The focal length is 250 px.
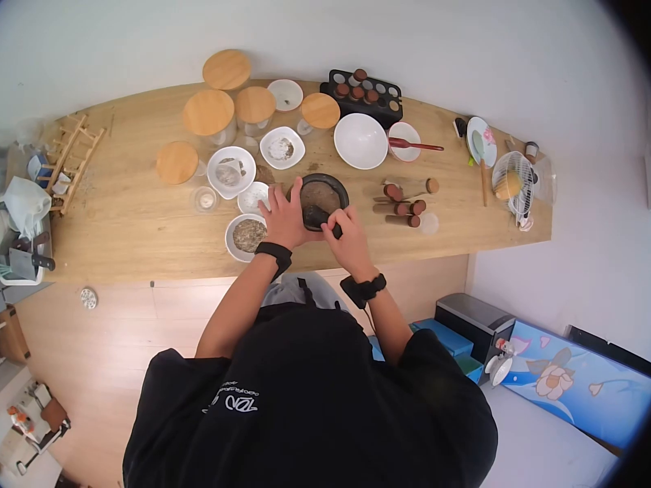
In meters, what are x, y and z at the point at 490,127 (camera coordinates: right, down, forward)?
(0.683, -0.462, 0.768)

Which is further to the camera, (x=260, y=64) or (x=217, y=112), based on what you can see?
(x=260, y=64)

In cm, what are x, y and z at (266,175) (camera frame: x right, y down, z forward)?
(-14.3, -16.9, 59.0)

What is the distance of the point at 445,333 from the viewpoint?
153.9cm

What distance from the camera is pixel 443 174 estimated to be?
764 millimetres

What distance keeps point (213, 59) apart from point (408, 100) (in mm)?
590

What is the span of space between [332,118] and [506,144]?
899mm

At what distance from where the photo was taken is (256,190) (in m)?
0.585

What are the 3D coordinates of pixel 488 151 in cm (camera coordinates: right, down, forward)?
(66.0, -36.0, 79.1)

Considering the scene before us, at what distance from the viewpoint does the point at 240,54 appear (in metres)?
0.384

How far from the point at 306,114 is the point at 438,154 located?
497 millimetres

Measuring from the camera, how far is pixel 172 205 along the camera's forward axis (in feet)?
1.696

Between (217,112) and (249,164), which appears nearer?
(217,112)

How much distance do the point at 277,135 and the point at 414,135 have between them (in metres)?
0.379

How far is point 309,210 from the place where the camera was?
1.743 ft

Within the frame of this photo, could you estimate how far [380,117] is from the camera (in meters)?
0.574

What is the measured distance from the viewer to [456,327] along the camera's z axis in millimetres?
1598

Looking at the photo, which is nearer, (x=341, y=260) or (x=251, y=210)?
(x=341, y=260)

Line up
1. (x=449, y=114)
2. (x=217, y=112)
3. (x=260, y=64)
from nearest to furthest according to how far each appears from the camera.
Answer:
(x=217, y=112) → (x=260, y=64) → (x=449, y=114)

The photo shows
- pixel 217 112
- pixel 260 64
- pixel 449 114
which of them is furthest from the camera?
pixel 449 114

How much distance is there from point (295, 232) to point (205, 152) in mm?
311

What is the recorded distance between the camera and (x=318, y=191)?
23.01 inches

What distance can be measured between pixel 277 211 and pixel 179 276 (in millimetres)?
322
